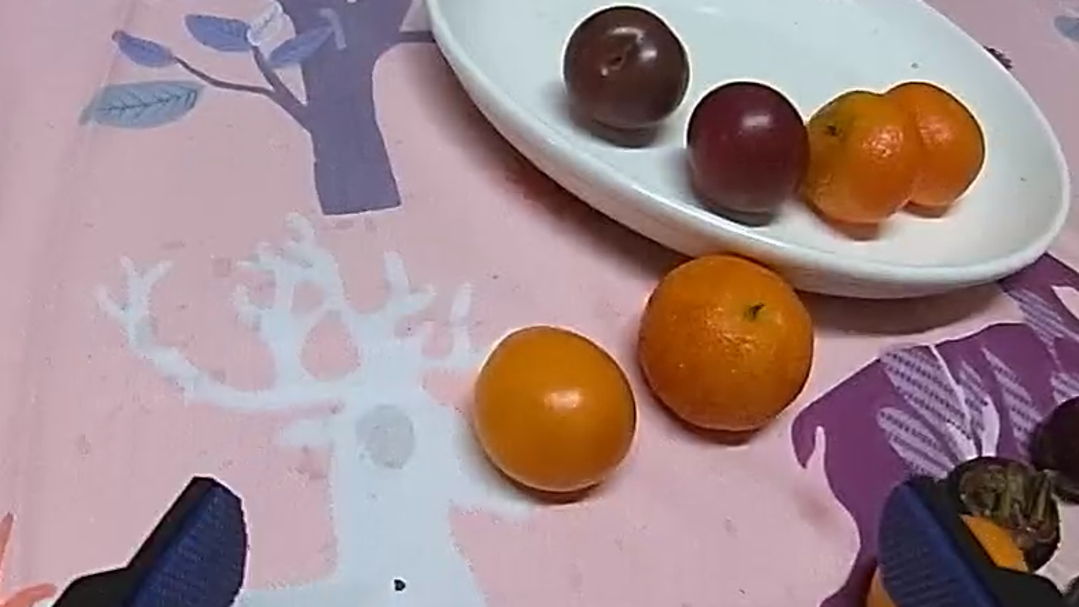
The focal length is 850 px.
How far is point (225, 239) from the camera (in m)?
0.222
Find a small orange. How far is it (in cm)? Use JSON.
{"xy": [728, 340], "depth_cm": 19.4}
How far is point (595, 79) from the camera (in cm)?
26.2
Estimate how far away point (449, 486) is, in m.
0.187
